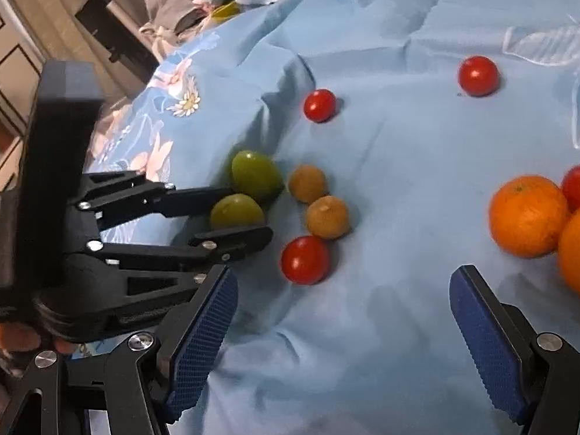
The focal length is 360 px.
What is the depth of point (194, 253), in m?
0.166
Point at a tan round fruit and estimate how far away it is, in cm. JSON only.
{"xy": [327, 216], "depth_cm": 20.6}
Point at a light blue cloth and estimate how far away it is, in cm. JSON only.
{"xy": [343, 413], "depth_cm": 11.6}
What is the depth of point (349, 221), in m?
0.222
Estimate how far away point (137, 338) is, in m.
0.069
